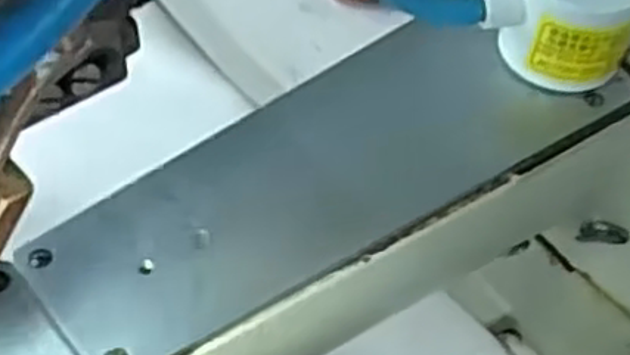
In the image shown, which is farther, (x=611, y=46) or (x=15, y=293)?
(x=611, y=46)

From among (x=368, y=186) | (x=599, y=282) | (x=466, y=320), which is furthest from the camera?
(x=466, y=320)

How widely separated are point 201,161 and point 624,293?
0.168 metres

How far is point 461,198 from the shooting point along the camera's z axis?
25.7cm

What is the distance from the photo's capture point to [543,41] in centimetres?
26.5

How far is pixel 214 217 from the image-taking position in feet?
0.805

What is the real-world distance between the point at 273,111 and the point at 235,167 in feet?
0.069

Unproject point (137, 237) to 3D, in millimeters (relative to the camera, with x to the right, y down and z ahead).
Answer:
(-42, 15, 241)

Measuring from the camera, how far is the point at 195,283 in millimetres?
234

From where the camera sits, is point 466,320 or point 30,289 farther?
point 466,320

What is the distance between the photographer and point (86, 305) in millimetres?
229

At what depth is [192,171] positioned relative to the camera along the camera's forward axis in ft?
0.831

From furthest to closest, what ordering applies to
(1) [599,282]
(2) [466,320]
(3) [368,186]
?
(2) [466,320] → (1) [599,282] → (3) [368,186]

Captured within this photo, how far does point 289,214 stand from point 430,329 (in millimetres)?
150

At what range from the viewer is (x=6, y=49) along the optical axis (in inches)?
4.81

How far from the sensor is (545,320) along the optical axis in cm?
38.6

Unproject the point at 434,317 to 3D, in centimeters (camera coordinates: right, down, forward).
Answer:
(4.6, 5.4, 38.2)

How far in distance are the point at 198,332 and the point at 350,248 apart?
0.140ft

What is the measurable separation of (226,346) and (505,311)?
195 mm

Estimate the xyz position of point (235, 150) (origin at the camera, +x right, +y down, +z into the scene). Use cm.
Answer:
(-2.0, -0.7, 25.7)

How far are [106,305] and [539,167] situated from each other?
11.8 centimetres

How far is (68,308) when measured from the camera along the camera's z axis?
22.8cm

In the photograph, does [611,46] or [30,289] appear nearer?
[30,289]
